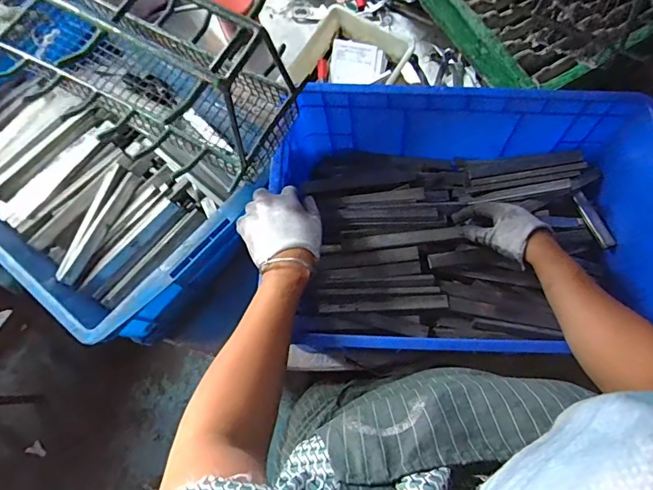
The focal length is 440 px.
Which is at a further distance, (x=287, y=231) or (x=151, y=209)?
(x=151, y=209)

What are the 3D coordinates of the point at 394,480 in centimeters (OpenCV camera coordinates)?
(3.8, 12.9, 23.8)

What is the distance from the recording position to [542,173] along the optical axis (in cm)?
66.9

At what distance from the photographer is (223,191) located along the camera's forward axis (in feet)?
2.34

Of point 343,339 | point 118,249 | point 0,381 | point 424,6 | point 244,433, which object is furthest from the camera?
point 0,381

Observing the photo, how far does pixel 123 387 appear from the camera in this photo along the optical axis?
1341 mm

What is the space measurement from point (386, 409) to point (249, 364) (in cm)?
15.2

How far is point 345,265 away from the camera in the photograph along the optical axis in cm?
62.4

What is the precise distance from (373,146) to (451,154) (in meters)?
0.14

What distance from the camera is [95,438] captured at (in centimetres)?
133.3

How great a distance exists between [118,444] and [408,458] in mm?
1332

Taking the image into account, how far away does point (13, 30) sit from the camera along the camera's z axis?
0.53m

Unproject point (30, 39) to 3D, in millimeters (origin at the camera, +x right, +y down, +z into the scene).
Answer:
(-327, -229, 546)

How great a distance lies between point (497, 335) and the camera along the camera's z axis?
2.004ft

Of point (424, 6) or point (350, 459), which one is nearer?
point (350, 459)

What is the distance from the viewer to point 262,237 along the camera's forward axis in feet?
1.73

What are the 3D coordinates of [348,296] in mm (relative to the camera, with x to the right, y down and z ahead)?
(32, 71, 603)

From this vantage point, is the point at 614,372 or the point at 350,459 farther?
the point at 614,372

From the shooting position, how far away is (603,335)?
1.412 ft

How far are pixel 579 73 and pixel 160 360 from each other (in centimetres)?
125.8

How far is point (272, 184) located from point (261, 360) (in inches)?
9.45

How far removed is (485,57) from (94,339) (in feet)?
2.40

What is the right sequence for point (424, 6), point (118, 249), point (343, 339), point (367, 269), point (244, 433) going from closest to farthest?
point (244, 433)
point (343, 339)
point (367, 269)
point (118, 249)
point (424, 6)
